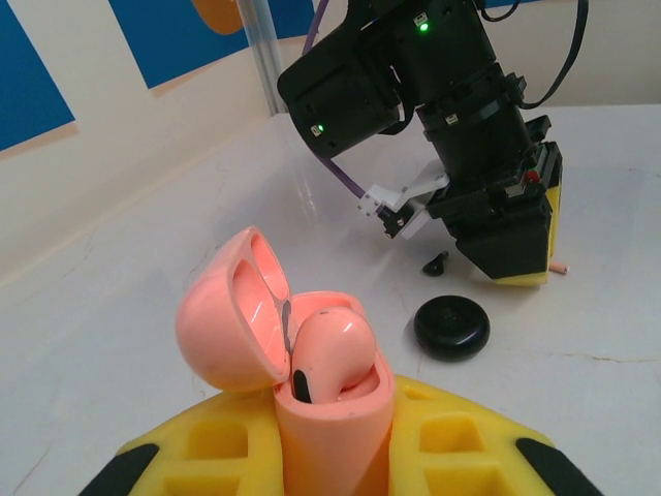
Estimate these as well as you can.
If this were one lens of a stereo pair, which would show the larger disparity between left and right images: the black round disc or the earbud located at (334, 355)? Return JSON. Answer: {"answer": "the earbud"}
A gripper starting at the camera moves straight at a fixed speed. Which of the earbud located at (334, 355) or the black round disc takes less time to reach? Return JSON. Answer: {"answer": "the earbud"}
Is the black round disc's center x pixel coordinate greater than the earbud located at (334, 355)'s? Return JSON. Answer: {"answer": "yes"}
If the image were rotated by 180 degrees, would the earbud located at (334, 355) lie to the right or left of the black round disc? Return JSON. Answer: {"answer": "right"}
